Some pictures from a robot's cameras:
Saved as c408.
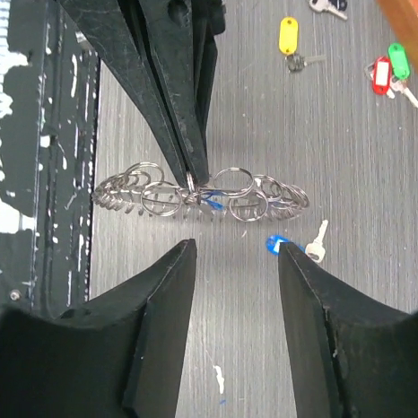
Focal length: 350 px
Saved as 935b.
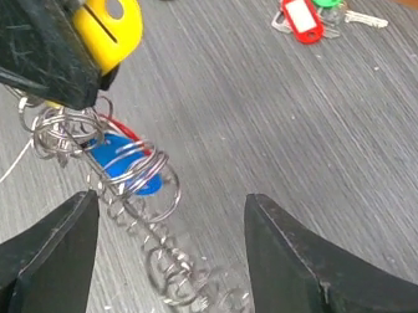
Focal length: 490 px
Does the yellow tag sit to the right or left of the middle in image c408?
right
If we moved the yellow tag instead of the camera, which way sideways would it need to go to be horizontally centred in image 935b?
right
